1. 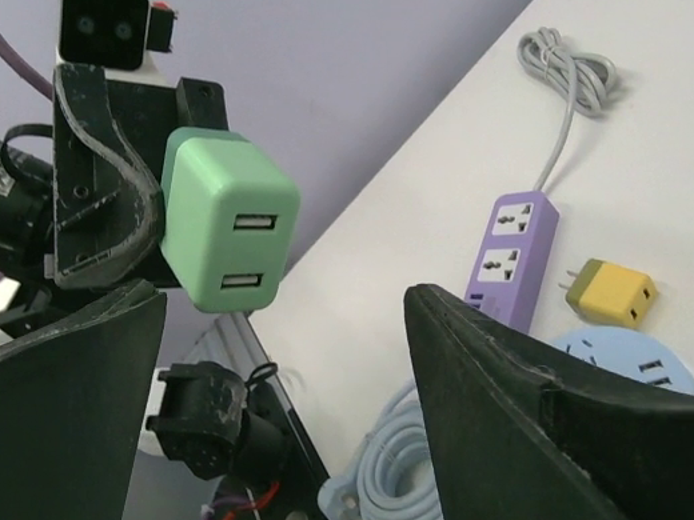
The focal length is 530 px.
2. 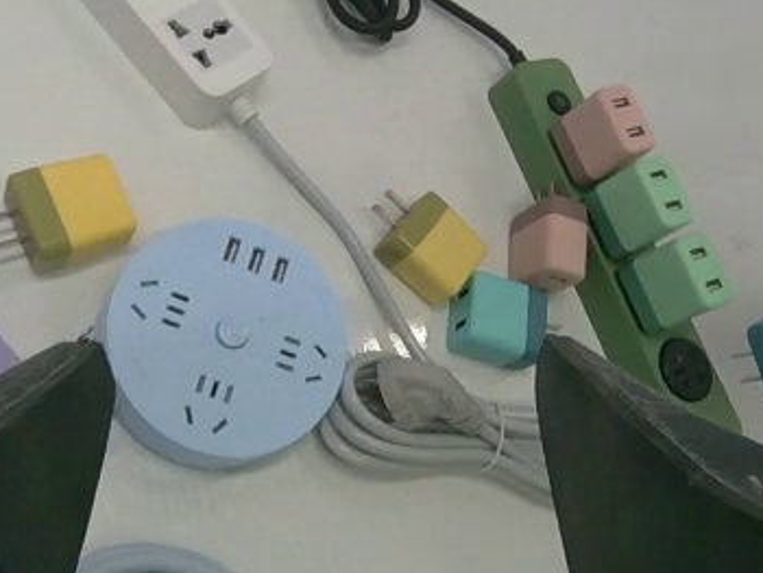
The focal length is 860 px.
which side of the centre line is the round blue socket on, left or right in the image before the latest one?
right
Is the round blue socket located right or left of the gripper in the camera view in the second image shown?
left
